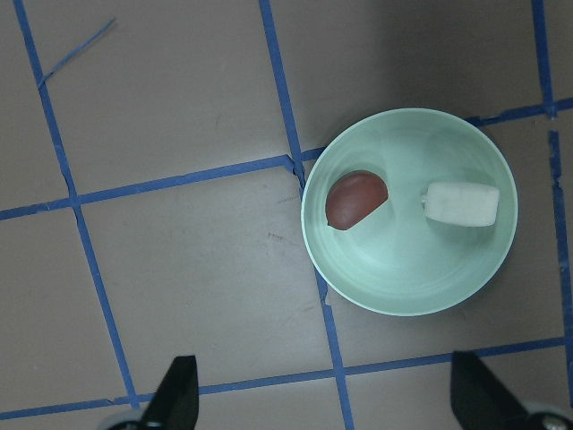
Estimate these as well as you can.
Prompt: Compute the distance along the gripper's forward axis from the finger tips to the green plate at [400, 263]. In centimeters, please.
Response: 26.2

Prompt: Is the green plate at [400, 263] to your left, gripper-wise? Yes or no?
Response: No

